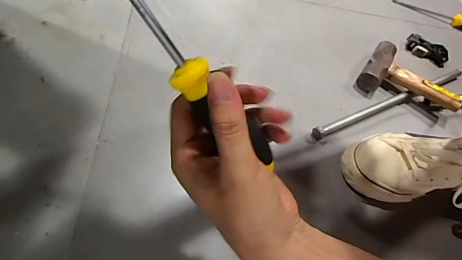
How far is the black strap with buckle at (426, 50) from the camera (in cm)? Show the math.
Opposite edges: (406, 39), (448, 60)
Real size across the line of sight ≈ 9.7 cm
Size in the image = √((448 − 406)² + (60 − 39)²) = 47 px
Focal length ≈ 310 px
Depth = focal length × real size ÷ size in the image = 310 × 9.7 ÷ 47 = 64.0 cm
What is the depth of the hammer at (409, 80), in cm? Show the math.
Opposite edges: (371, 54), (460, 109)
Real size across the line of sight ≈ 18.3 cm
Size in the image = √((460 − 371)² + (109 − 54)²) = 105 px
Depth = focal length × real size ÷ size in the image = 310 × 18.3 ÷ 105 = 54.0 cm
